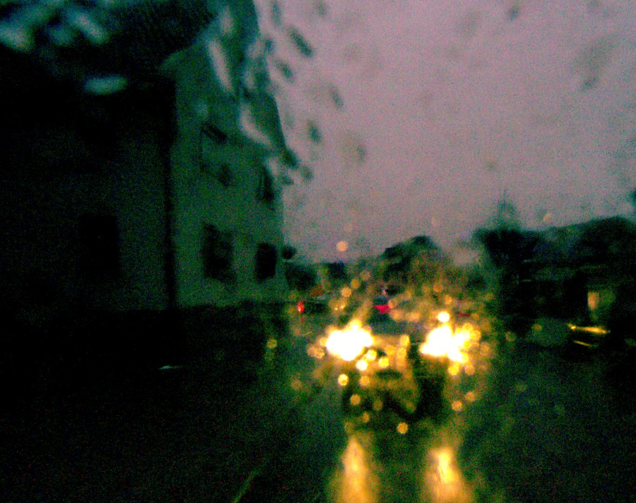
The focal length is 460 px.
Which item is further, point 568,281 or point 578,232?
point 578,232

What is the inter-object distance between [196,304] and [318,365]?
11.3 ft

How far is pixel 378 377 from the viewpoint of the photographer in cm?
681

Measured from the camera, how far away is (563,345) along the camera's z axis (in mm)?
14384

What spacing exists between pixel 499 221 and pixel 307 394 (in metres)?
17.1

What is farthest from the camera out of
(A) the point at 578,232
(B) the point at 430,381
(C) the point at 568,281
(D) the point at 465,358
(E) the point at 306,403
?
(A) the point at 578,232

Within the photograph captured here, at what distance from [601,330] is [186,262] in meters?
10.8

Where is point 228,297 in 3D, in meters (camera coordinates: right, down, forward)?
(-2.54, 1.42, 13.97)

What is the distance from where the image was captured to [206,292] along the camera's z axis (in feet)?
41.8

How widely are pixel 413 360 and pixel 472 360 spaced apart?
18.5 ft

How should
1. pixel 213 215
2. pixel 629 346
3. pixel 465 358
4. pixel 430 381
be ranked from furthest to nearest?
pixel 213 215, pixel 465 358, pixel 629 346, pixel 430 381

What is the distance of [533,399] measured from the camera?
22.2 feet

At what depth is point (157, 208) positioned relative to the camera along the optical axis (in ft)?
38.3

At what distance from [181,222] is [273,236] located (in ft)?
21.9

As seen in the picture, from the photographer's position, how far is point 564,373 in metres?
9.20

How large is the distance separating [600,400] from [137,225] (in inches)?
415

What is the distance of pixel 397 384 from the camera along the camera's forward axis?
681cm

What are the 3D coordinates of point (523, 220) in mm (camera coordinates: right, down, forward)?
(10009, -1540, 21406)

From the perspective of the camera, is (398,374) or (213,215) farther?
(213,215)

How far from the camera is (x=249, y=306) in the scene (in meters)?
15.5

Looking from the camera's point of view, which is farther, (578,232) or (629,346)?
(578,232)

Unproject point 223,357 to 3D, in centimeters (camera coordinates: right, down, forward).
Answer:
(-257, 298, 1315)

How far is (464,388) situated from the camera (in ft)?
26.2
